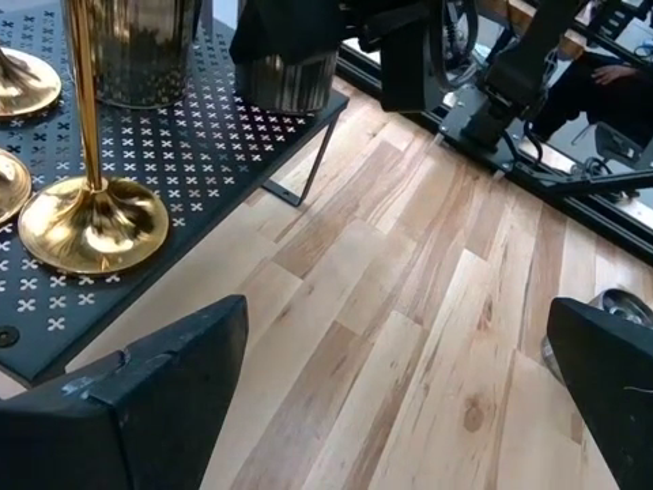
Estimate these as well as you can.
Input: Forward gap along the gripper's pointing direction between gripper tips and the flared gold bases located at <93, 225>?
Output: 10.6 centimeters
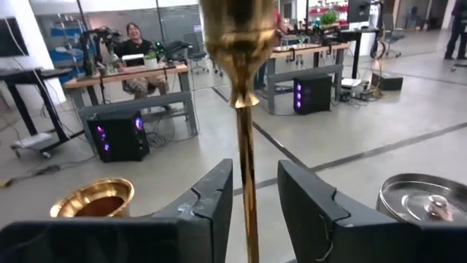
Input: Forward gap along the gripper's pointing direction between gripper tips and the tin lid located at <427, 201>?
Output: 5.9 centimeters
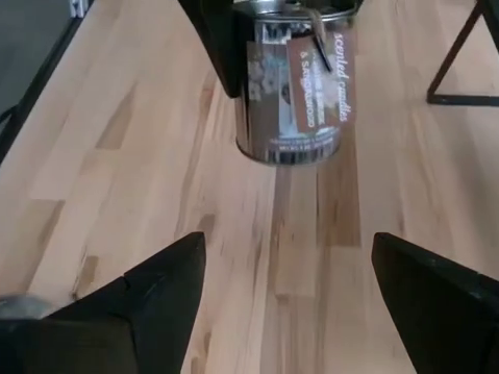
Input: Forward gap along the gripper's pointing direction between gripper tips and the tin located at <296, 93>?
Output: 9.5 centimeters
